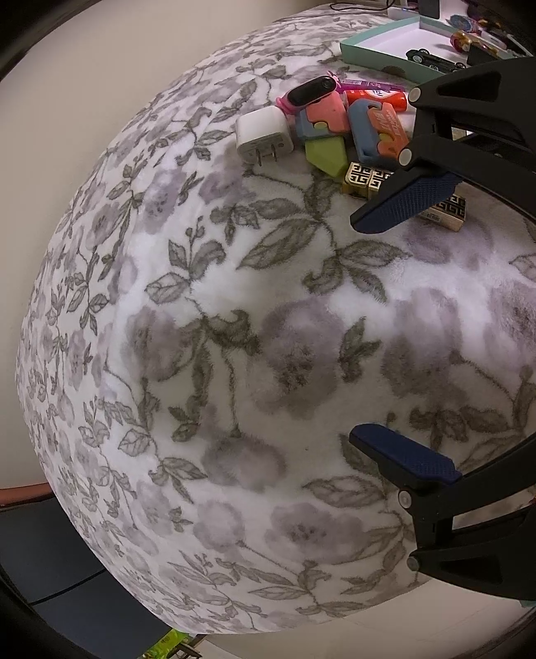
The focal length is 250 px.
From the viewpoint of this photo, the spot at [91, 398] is 0.21 metres away.
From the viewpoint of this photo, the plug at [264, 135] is 0.14 metres away.
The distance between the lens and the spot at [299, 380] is 0.15 metres.
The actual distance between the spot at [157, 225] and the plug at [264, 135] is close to 0.12 metres.
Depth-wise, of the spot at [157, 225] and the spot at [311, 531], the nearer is the spot at [311, 531].
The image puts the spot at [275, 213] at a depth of 0.16 metres.
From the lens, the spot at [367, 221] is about 0.10 metres away.
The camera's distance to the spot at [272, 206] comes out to 0.16 metres.
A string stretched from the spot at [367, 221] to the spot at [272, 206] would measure 0.09 metres.
